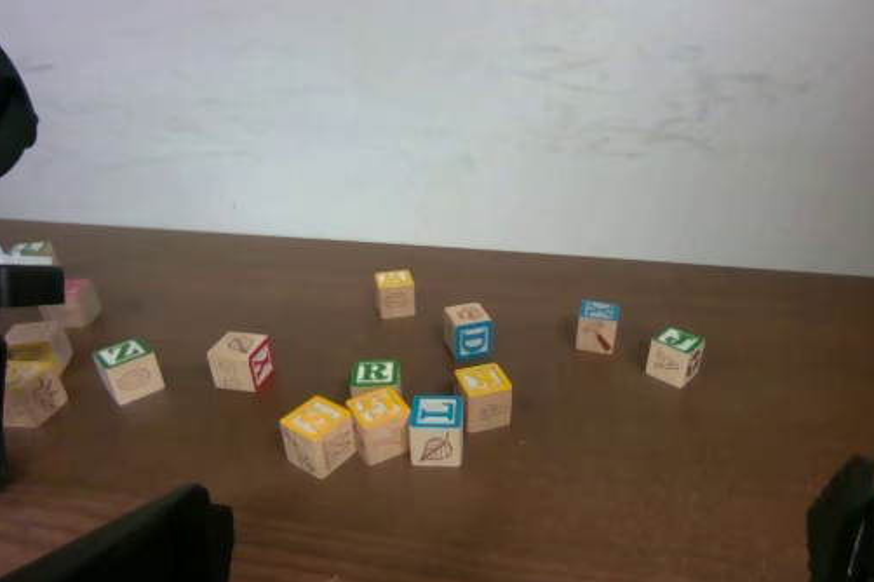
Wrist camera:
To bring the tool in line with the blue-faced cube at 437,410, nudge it left.
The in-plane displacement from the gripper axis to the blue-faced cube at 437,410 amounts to 3.5 cm left and 12.4 cm down.
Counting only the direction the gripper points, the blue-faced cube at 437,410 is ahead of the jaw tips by 21.3 cm.
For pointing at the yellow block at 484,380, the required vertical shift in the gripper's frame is down.
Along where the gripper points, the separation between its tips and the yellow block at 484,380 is 24.5 cm.
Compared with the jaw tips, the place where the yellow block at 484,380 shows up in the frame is higher.
